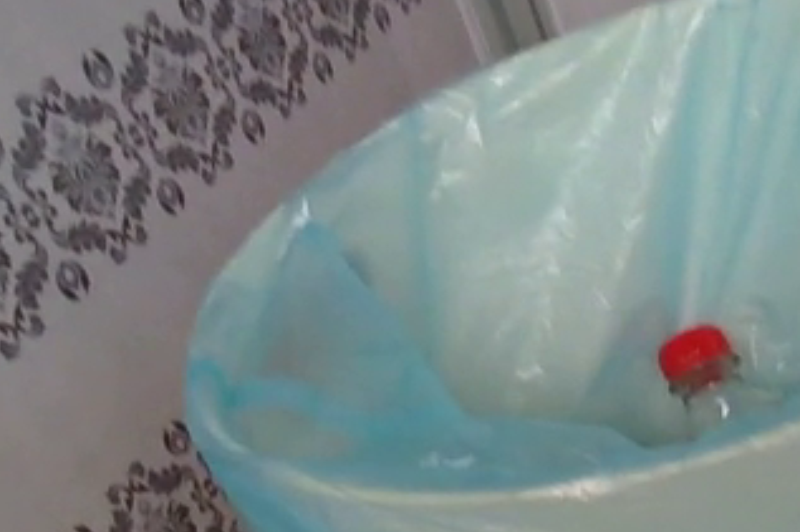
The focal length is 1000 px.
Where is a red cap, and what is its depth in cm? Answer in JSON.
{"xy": [697, 356], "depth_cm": 40.8}
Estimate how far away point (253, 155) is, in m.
0.439
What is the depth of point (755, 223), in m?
0.382
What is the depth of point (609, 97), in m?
0.382
